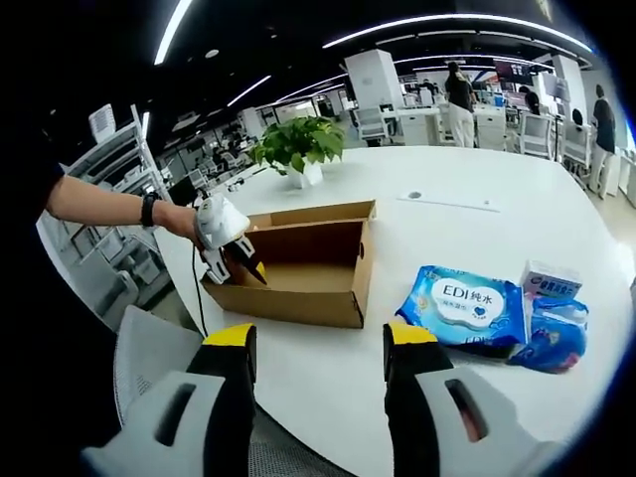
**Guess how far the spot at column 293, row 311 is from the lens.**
0.299 m

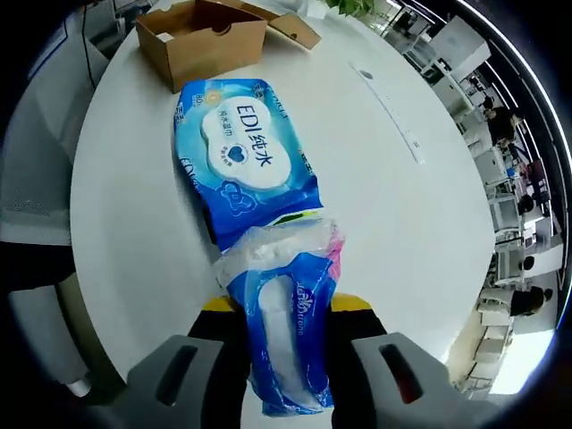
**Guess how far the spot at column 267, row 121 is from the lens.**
0.176 m

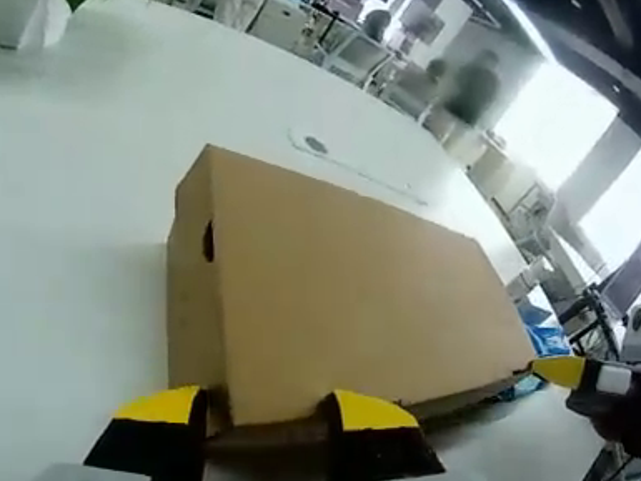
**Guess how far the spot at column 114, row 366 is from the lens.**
0.163 m

